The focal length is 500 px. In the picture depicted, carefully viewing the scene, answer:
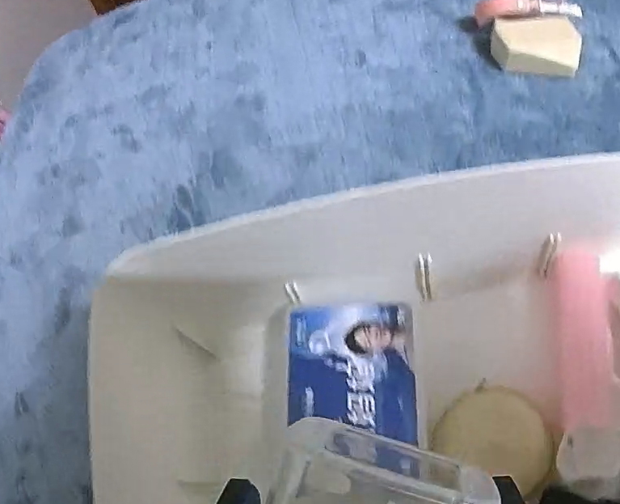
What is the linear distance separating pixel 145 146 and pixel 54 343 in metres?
0.141

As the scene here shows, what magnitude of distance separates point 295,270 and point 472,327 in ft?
0.275

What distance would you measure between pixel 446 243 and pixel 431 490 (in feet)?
0.377

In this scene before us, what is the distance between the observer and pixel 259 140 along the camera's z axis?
298 millimetres

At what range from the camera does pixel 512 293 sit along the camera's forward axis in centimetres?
21.5

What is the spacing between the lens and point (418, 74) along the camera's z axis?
29.8 cm

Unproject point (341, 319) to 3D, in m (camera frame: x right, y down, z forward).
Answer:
(0.012, 0.027, 0.195)

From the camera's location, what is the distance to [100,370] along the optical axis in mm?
159

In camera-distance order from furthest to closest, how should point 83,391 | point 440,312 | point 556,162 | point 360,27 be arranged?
point 360,27
point 83,391
point 440,312
point 556,162

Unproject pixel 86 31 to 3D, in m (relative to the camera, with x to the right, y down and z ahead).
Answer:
(-0.231, -0.237, 0.443)

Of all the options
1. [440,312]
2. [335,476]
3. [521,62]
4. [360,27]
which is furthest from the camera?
[360,27]

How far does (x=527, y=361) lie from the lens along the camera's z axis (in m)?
0.200

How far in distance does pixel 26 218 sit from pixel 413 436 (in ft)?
1.023

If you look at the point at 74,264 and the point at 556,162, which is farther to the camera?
the point at 74,264

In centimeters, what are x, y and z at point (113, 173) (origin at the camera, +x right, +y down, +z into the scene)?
(-13.3, -5.8, 32.0)

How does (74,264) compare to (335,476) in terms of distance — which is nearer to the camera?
(335,476)

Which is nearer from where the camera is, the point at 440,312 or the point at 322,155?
the point at 440,312

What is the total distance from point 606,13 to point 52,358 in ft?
1.468

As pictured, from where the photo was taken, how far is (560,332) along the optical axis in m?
0.190

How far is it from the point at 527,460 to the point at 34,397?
26.8cm

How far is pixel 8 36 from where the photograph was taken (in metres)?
0.883

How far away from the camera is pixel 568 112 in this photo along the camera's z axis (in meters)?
0.261

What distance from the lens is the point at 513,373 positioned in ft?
0.653
